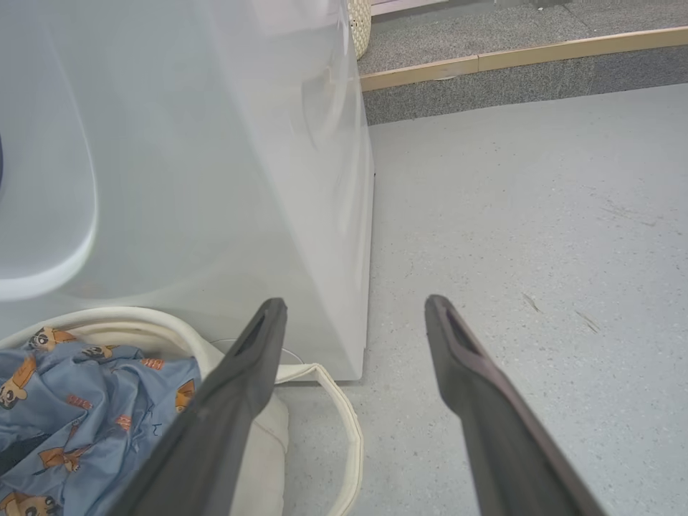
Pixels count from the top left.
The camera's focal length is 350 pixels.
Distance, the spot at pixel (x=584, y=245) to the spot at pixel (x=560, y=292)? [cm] ~10.3 cm
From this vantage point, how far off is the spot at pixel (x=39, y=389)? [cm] ~26.8 cm
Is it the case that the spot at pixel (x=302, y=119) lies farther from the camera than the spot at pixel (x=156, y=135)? yes
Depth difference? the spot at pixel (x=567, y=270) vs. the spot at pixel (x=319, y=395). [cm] ~6.7 cm
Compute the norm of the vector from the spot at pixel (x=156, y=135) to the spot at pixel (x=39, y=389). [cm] ~22.8 cm
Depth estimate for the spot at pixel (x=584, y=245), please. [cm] ~53.1 cm
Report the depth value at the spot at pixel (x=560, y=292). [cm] ~48.9 cm
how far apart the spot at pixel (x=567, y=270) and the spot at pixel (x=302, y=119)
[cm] ~45.2 cm
